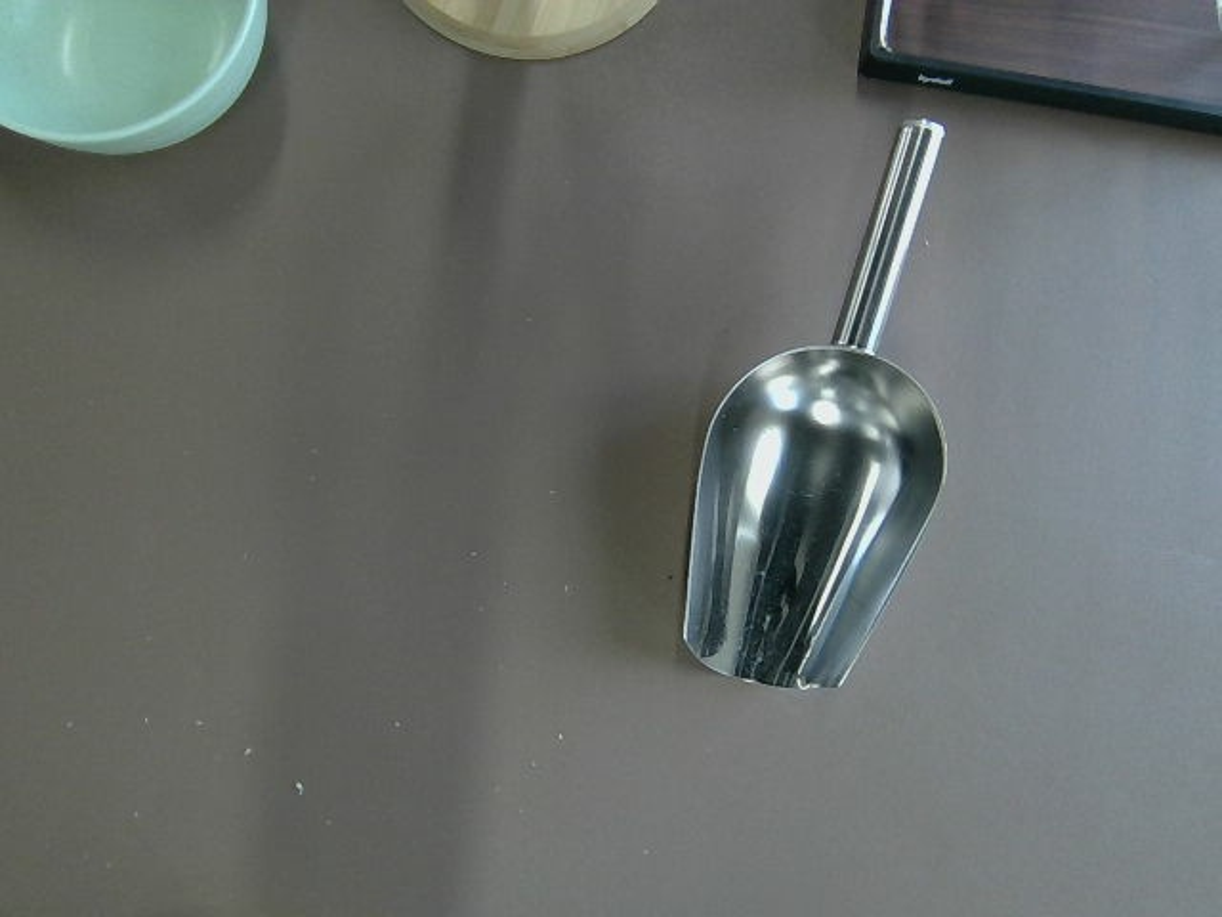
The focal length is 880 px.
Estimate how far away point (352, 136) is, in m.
0.40
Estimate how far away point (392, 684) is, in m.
0.38
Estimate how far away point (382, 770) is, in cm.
38.0
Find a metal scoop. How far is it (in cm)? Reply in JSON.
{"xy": [825, 447], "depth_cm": 36.6}
